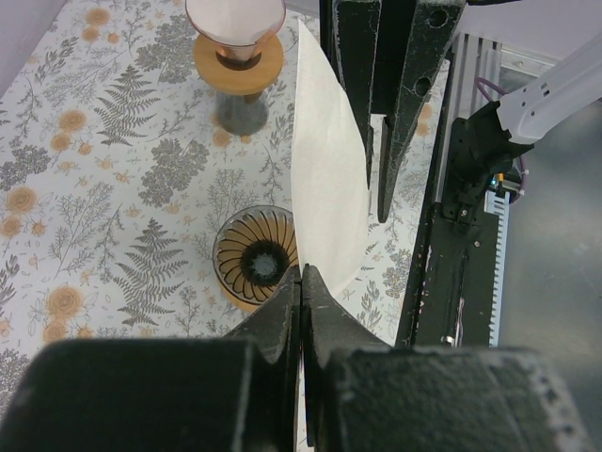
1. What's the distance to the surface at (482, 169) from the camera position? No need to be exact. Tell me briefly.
That's 0.57 m.
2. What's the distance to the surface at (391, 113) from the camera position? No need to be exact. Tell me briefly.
That's 0.20 m.
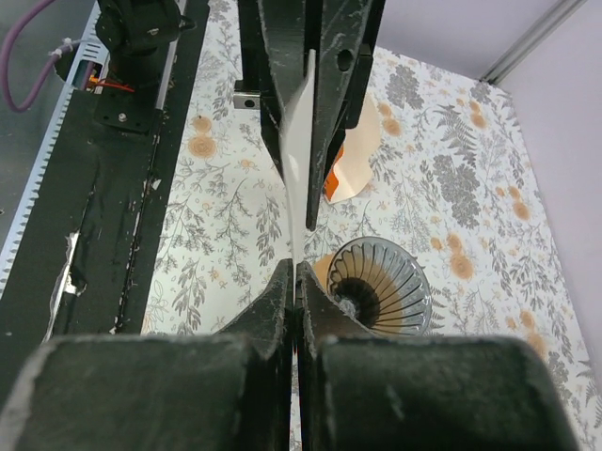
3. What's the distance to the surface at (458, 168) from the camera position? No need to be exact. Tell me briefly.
That's 0.70 m.
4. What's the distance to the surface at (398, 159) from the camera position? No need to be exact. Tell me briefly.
That's 0.66 m.
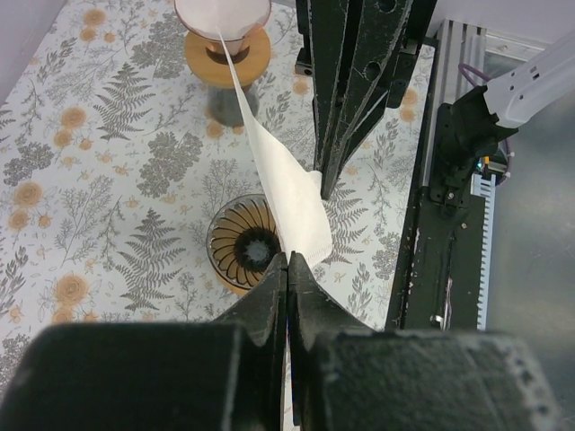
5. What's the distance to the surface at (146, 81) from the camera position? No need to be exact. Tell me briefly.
That's 0.62 m.
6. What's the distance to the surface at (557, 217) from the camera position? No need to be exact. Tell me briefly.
That's 0.61 m.
